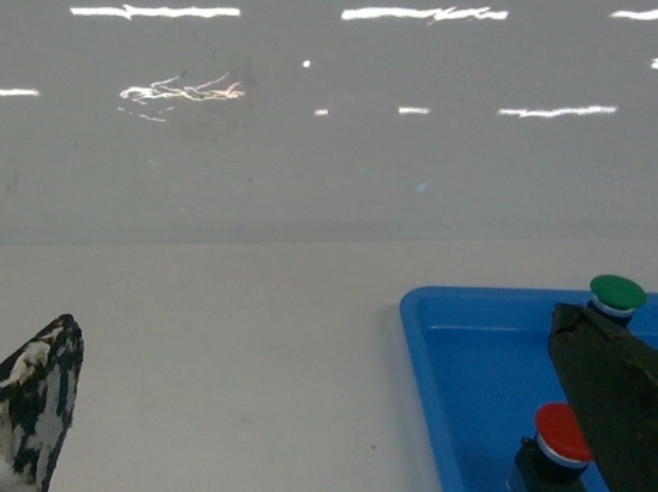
Query: Using the green button near (616, 293) as the anchor, which vertical direction in the image is the blue box near (472, 375)? Answer up or down.
Result: down
Query: Should the gripper move to the right or to the left in order to line up with the green button near (616, 293)?
Result: right
Query: would sliding the gripper to the right take it further from the blue box near (472, 375)? Return a boolean.
Result: false
